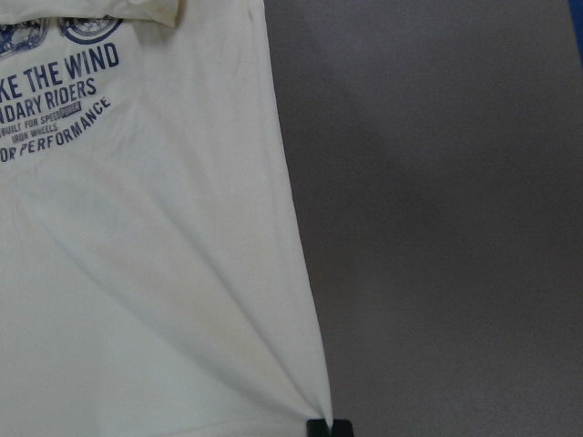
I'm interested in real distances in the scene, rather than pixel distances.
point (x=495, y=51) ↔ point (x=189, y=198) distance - 9.0 inches.
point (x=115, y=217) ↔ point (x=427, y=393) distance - 9.9 inches.
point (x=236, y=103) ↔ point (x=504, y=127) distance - 7.1 inches.
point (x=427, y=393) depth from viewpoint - 11.3 inches.
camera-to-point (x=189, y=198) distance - 11.5 inches.
